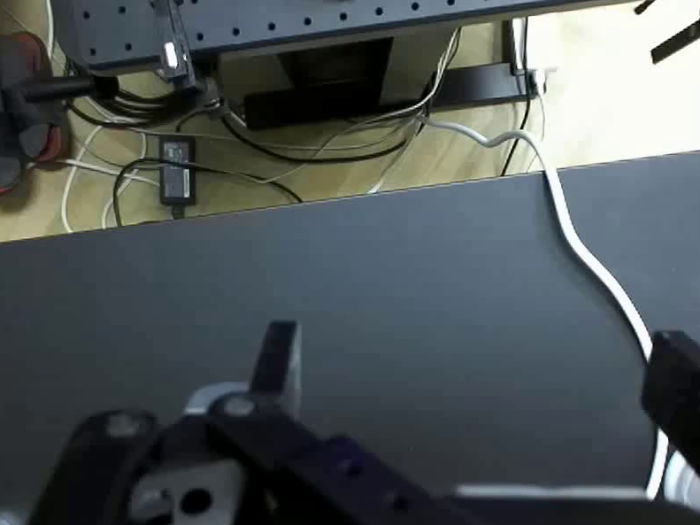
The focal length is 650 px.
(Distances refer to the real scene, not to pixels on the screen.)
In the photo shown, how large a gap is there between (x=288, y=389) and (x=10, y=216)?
145.5 cm

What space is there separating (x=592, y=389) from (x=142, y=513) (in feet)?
1.875

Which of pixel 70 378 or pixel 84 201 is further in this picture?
pixel 84 201

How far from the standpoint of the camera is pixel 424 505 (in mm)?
85

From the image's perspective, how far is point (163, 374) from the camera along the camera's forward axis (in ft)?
1.961

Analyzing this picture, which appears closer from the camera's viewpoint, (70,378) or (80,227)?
(70,378)

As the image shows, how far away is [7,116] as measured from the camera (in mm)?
1278

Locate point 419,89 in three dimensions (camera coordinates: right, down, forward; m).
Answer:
(0.138, -0.341, 1.292)

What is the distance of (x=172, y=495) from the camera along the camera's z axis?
0.359 ft

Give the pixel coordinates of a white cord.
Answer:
(604,281)

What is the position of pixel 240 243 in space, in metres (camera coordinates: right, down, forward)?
(-0.100, -0.017, 0.593)

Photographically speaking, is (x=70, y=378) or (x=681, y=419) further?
(x=70, y=378)

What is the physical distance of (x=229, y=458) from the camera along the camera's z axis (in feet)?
0.352

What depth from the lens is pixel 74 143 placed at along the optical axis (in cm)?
138.7

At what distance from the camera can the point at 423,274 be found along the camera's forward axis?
0.595 meters

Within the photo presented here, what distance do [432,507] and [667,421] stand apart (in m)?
0.091

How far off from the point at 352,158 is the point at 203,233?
82.3cm

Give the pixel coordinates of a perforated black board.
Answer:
(299,1)

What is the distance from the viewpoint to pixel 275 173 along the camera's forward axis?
138.2cm
